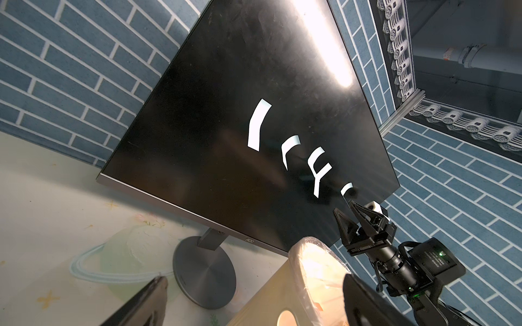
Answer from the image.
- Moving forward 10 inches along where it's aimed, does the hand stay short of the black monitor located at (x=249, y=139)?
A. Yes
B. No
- B. No
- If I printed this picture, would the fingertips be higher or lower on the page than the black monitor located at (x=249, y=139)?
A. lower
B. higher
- A. lower
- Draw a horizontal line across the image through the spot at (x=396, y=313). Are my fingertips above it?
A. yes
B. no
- A. yes
